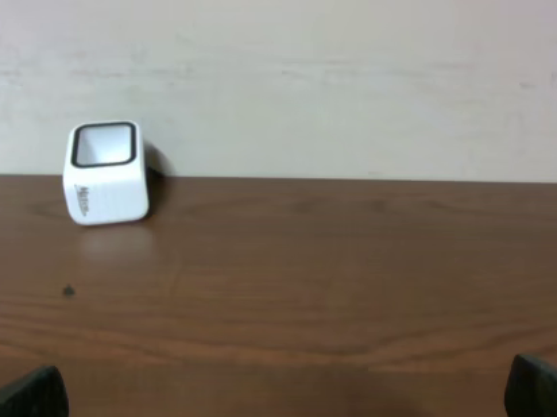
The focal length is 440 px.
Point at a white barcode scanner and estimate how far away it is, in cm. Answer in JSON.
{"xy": [103, 169], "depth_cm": 47.1}
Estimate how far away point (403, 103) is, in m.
0.534
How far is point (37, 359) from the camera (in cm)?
32.3
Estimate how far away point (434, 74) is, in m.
0.515
